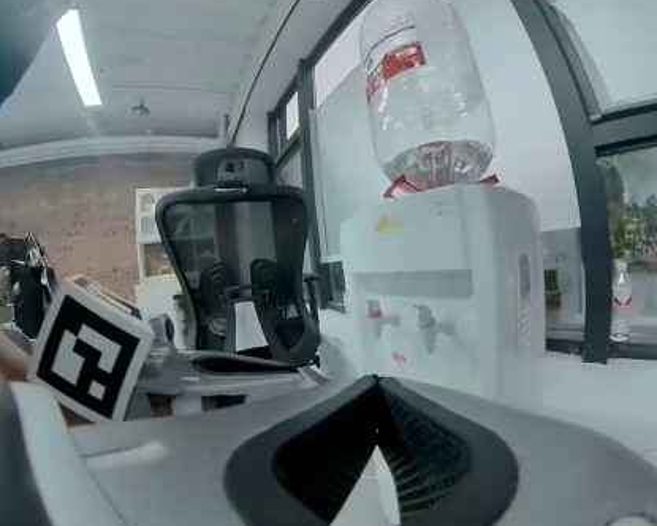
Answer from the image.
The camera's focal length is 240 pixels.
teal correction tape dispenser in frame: NO.
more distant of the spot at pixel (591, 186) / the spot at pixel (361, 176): The spot at pixel (361, 176).
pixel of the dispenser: (442, 274)
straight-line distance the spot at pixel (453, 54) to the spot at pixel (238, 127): 307.5 cm.
